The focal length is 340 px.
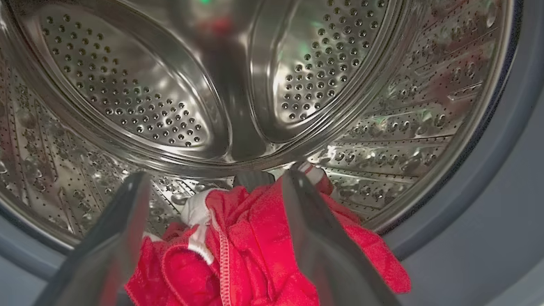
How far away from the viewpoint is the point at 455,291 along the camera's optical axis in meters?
0.172

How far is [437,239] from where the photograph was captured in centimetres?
18.3

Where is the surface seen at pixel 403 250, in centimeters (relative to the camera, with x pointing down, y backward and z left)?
(5.4, -20.0, -7.2)

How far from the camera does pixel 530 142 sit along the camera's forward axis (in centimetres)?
14.5

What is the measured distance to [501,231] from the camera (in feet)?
0.520

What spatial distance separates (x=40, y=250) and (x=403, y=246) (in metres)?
0.230

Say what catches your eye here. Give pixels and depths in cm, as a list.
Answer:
- clothes (251, 279): 21.4 cm

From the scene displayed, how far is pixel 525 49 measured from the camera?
137mm

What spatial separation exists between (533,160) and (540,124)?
15 millimetres

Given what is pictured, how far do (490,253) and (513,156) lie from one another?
4.4 centimetres

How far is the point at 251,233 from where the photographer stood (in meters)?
0.225

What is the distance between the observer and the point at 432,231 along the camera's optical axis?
18.8 cm

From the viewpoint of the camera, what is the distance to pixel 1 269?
0.183 m

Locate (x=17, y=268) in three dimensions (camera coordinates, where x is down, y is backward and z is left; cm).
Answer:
(7.4, -19.1, 16.1)
